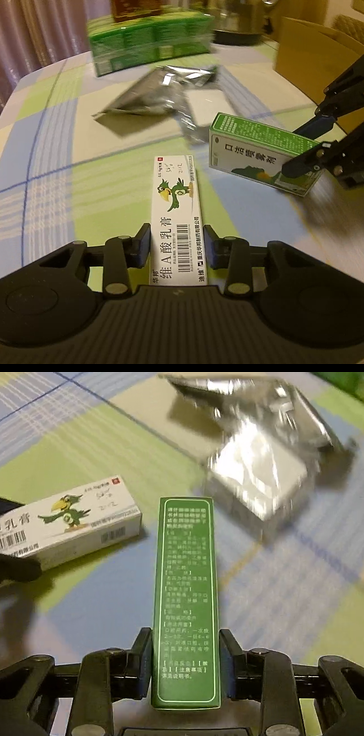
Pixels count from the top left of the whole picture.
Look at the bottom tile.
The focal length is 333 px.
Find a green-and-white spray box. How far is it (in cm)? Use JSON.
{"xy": [186, 593], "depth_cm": 12.5}
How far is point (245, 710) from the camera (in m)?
0.17
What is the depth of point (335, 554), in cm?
23.2
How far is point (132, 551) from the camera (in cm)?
22.4
